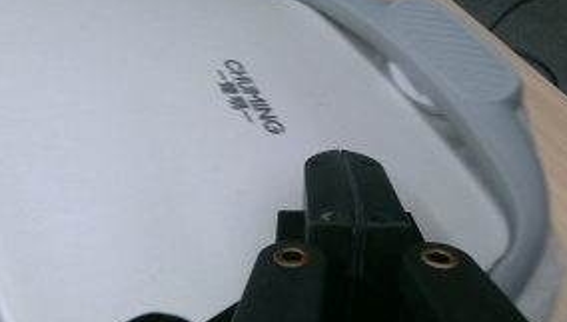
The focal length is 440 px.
Prompt: Tell me the distance from the camera to point (62, 179). I need it in centimeters. Leave out the unit.
Response: 13.0

Prompt: point (564, 123) vs point (270, 259), which is further away
Response: point (564, 123)

Prompt: How far does the camera sit from point (504, 315), in centimeters? Leave out the unit.
Response: 5.7

Prompt: In terms of distance to the camera, which is greater: point (294, 265) or point (560, 231)?
Response: point (560, 231)

Prompt: Please estimate how far point (294, 265) lies from point (564, 123). I need it in centimeters. Leave out the unit.
Response: 43.8

Prompt: Distance of point (336, 231) from the lens, in centimeters? Leave out the unit.
Response: 7.7

